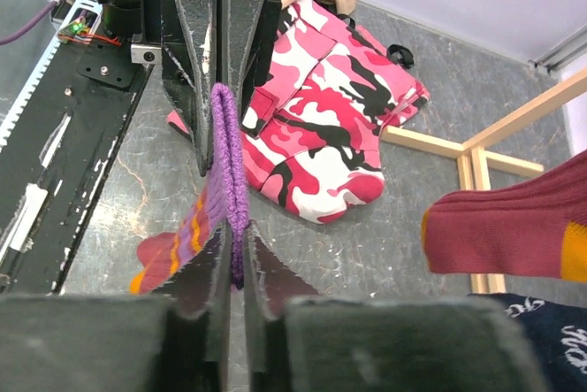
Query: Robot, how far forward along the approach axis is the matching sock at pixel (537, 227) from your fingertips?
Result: approximately 0.06 m
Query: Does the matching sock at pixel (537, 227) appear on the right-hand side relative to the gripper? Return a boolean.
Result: true
